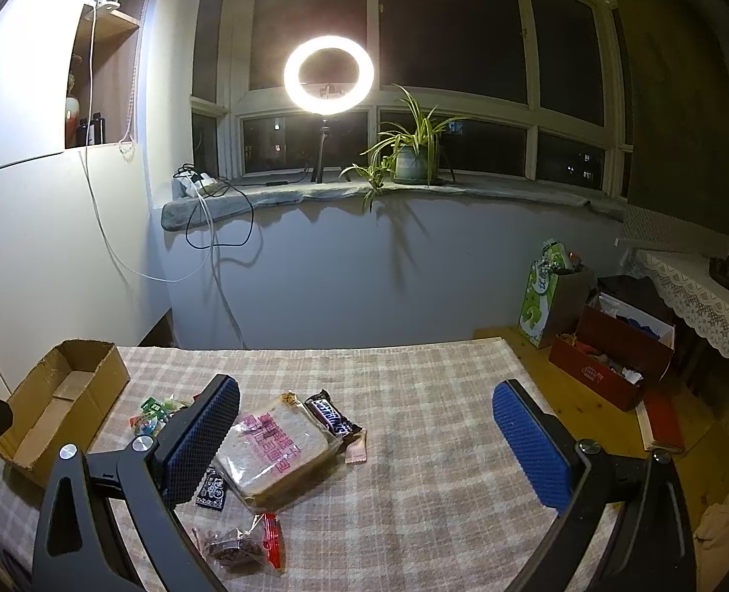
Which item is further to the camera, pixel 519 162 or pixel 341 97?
pixel 519 162

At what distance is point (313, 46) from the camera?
67.6 cm

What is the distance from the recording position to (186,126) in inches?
32.40

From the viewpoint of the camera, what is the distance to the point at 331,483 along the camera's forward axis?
25.7 centimetres

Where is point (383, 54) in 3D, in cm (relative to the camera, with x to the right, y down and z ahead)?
(9.6, -120.9, 117.7)

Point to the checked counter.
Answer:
(437, 401)

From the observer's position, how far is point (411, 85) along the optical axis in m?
1.264

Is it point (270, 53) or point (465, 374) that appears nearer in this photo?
point (465, 374)

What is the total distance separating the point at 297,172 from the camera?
140.9 centimetres

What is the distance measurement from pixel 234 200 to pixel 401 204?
43.8 centimetres

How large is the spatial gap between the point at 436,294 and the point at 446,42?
54.05 inches

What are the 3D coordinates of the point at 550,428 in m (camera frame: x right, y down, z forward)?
(0.055, 0.040, 0.073)

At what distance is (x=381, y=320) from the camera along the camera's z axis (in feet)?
2.925

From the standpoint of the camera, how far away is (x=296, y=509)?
227mm

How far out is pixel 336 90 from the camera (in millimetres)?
756

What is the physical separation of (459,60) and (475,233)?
1154mm

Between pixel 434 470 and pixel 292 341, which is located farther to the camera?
pixel 292 341

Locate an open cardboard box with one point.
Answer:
[63,401]

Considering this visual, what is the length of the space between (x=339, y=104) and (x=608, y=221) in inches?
38.51
